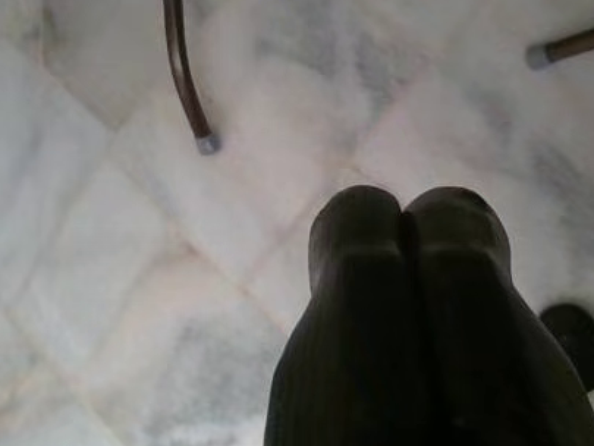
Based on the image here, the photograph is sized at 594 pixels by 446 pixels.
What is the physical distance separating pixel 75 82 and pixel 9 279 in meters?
0.28

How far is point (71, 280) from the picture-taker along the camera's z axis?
82.2 cm

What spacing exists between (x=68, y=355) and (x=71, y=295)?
77 millimetres

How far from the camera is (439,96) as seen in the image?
65.2 centimetres

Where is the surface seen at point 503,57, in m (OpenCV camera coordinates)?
(0.224, -0.179, 0.628)

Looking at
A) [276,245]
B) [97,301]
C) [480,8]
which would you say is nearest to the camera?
[480,8]

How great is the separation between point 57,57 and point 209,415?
0.52 metres

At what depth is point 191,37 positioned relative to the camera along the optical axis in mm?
774

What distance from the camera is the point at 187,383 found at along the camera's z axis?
2.463ft

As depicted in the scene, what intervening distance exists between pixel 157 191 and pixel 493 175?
411 mm

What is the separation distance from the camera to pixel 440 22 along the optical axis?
656 mm

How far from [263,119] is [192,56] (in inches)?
5.25

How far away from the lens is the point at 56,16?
2.839ft

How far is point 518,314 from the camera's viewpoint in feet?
0.22

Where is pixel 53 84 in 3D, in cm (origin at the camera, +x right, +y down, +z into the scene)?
(-33.1, -19.1, 85.6)

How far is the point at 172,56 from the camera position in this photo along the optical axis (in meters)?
0.67

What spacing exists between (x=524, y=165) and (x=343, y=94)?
0.22 m

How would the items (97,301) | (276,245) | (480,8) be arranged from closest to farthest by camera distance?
1. (480,8)
2. (276,245)
3. (97,301)

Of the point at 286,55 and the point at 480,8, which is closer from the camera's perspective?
the point at 480,8

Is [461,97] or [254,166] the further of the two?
[254,166]

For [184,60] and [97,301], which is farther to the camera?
[97,301]

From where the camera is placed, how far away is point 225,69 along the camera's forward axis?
2.468 feet

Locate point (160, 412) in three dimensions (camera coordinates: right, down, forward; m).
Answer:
(-0.162, 0.229, 0.763)
